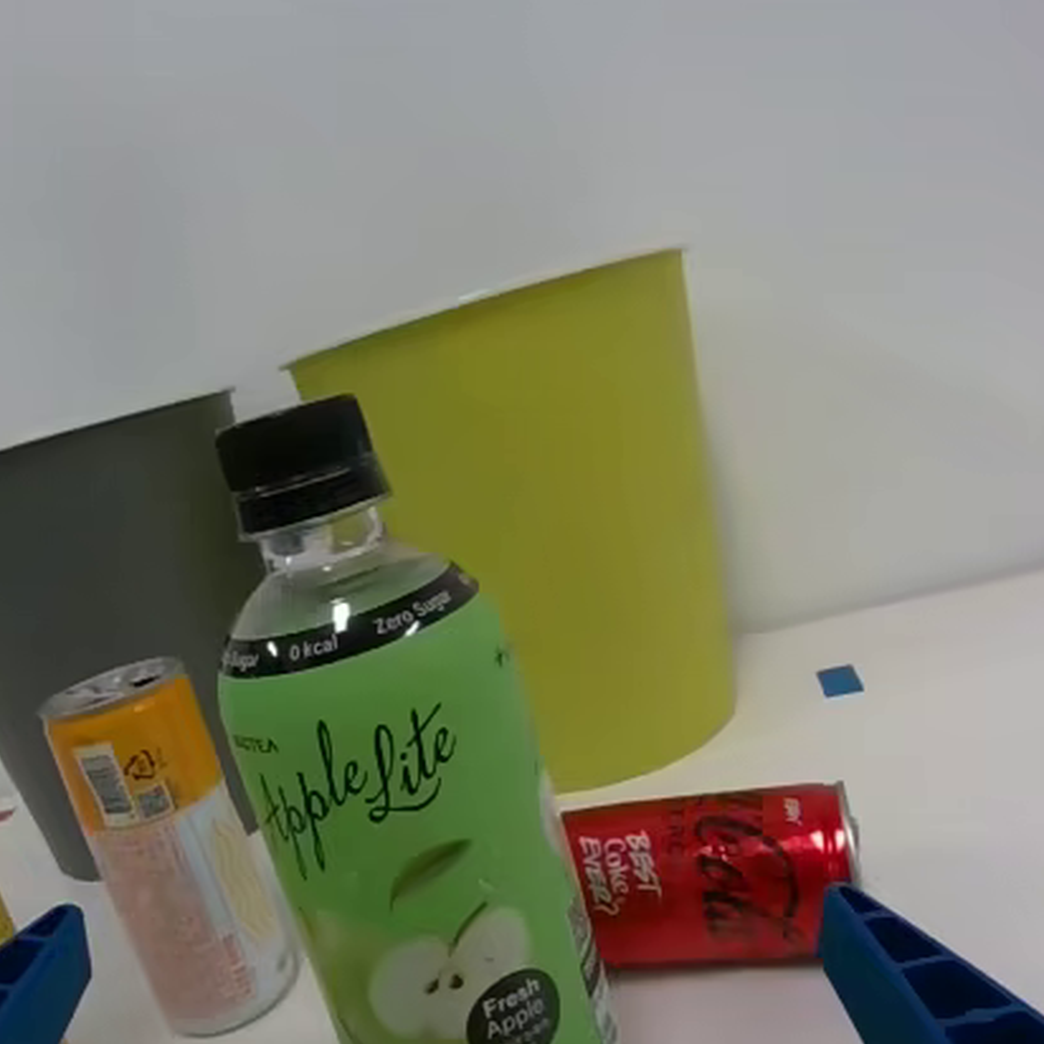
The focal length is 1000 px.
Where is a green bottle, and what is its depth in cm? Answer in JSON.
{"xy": [388, 748], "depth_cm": 18.5}
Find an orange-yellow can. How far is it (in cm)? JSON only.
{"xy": [140, 766], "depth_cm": 33.8}
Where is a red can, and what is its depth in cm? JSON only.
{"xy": [763, 872], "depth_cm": 30.0}
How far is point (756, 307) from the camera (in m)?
0.569
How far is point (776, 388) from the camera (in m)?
0.583
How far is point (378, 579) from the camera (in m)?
0.191
